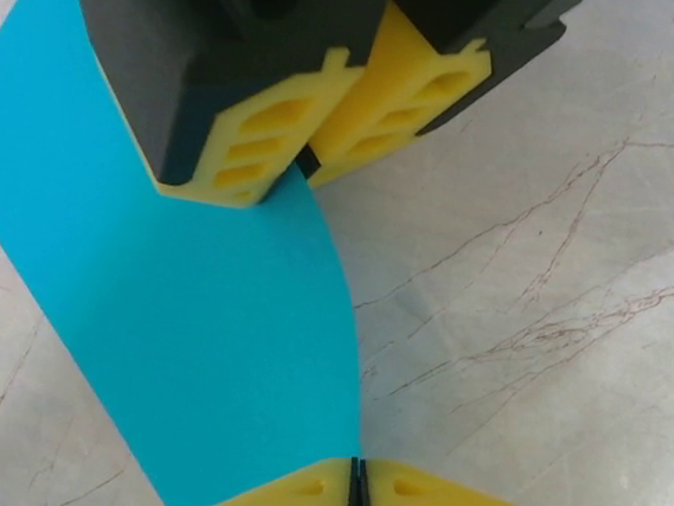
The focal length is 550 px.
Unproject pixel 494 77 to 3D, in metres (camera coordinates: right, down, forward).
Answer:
(0.028, -0.032, 0.099)

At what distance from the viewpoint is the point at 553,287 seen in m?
0.129

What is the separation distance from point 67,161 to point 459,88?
0.414ft

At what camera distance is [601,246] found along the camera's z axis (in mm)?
128

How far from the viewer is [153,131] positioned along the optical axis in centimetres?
7.9

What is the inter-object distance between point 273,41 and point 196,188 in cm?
4.2

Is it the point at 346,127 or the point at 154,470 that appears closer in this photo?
the point at 346,127

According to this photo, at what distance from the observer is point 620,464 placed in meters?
0.119

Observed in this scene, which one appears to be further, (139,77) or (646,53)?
(646,53)

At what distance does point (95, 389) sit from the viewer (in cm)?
16.1

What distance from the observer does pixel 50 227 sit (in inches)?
6.73

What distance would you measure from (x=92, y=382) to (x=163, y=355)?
2.9 centimetres

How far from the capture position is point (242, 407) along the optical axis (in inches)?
5.53

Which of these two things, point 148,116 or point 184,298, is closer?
point 148,116

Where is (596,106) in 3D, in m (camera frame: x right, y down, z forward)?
(0.064, -0.036, 0.133)

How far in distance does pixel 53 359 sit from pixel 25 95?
0.085 meters

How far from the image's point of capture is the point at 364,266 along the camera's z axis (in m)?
0.145

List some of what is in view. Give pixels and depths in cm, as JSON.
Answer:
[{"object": "thin teal-blue paper sheet", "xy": [198, 307], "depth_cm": 14.6}]
